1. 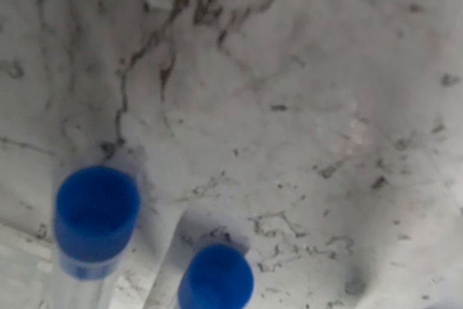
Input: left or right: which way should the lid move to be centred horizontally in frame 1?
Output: Right.
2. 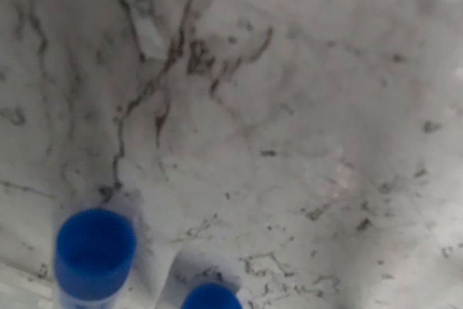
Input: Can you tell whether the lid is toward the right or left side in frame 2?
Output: Left.
